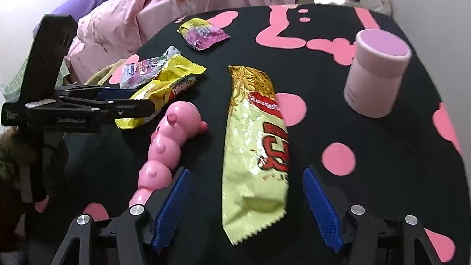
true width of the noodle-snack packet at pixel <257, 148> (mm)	42
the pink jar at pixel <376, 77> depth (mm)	133
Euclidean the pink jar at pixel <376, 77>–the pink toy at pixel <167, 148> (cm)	17
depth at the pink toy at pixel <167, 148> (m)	0.15
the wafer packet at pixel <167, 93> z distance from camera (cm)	21
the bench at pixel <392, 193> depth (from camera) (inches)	4
